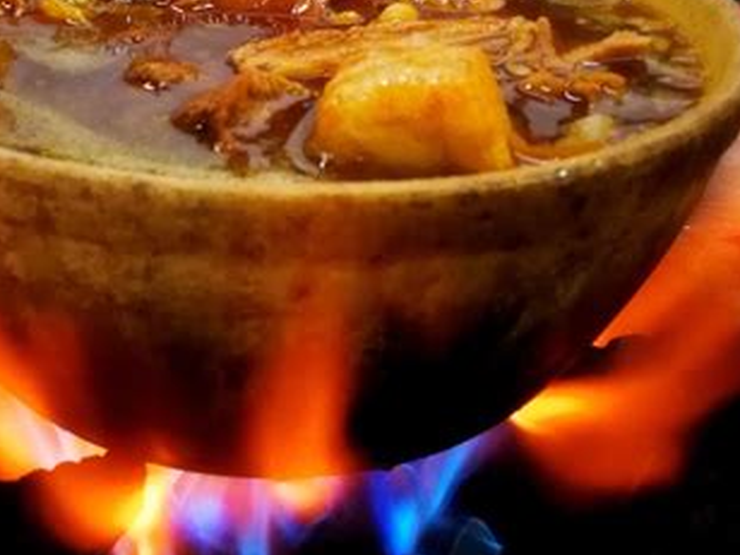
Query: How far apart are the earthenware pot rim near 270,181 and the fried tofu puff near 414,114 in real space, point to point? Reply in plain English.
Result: Estimated: 1.5 inches.
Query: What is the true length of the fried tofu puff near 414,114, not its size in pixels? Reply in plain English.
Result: It comes to about 1.8 inches.
